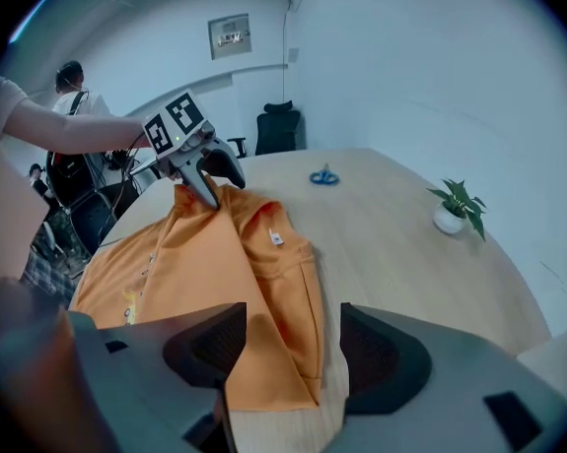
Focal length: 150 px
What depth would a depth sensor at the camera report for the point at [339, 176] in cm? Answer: 36.9 cm
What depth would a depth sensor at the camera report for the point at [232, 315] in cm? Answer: 7.4 cm
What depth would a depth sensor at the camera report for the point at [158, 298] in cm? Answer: 15.4 cm
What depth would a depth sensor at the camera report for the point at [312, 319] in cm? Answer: 12.7 cm
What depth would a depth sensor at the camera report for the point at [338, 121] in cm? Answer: 79.4 cm
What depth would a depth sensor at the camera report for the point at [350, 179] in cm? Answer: 35.4 cm
